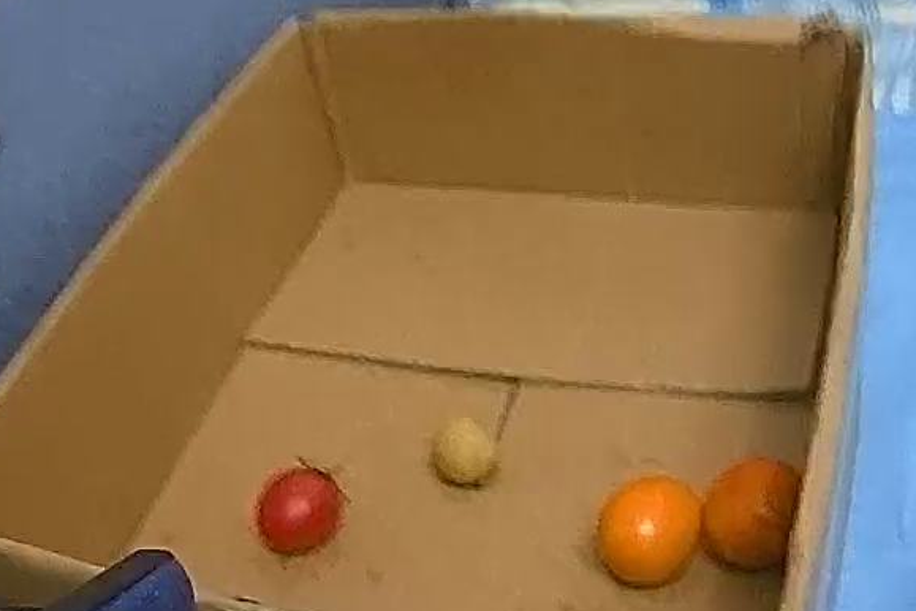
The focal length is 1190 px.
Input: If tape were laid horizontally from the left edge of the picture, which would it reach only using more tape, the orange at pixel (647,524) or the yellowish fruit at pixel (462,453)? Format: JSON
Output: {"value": "the orange"}
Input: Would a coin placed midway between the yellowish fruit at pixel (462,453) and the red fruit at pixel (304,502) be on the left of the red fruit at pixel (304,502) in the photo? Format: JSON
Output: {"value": "no"}
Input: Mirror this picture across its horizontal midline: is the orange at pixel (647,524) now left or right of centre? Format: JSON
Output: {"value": "right"}
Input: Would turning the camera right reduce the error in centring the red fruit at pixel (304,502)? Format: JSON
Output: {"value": "no"}
